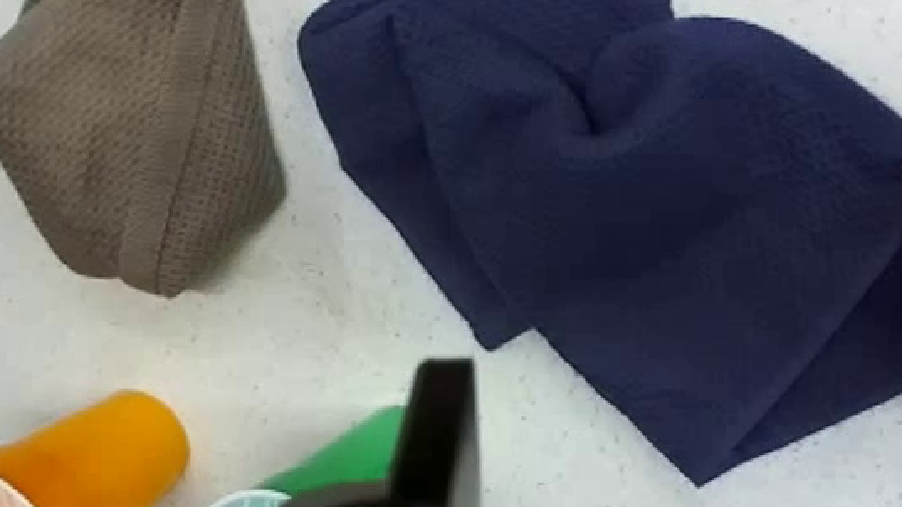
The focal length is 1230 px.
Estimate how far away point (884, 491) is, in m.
0.544
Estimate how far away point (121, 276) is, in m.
0.577
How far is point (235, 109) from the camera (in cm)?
55.7
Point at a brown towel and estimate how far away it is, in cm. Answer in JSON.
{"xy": [115, 106], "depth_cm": 55.2}
